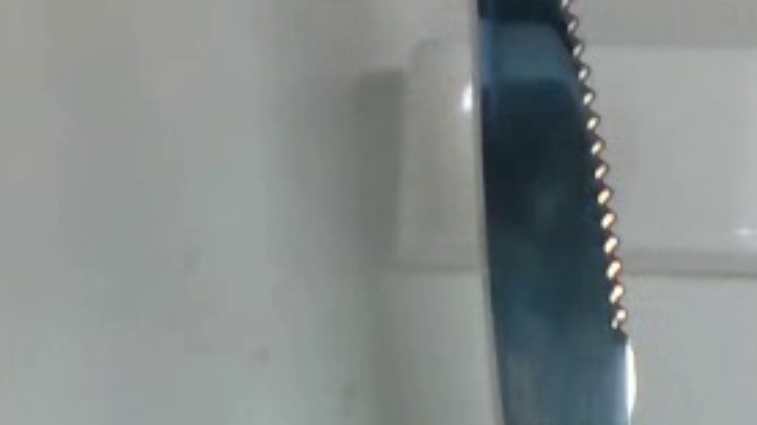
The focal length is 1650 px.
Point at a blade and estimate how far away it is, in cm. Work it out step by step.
Position in the image: (555, 294)
Edge pixels: (487, 258), (618, 246)
Span in the image = √((618 − 487)² + (258 − 246)²) = 132 px
True span ≈ 1.5 cm
Distance from the camera = focal length × true span / span in the image = 1650 × 1.5 / 132 = 18.8 cm
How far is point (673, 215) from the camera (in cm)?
24.3
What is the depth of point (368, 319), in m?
0.26
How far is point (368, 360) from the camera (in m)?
0.26
